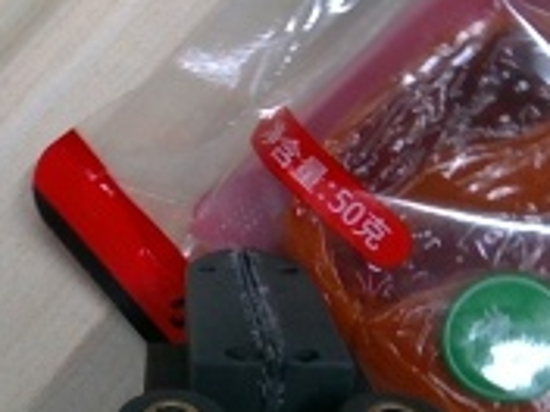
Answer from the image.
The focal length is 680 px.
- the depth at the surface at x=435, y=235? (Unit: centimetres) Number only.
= 10.0
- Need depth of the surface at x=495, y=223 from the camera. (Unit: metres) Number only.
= 0.102
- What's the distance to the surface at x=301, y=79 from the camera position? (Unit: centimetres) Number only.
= 12.5
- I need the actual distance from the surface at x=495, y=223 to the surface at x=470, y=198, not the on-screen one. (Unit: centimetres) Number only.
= 0.5
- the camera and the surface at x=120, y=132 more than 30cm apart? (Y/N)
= N
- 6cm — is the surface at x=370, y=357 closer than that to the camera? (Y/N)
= N
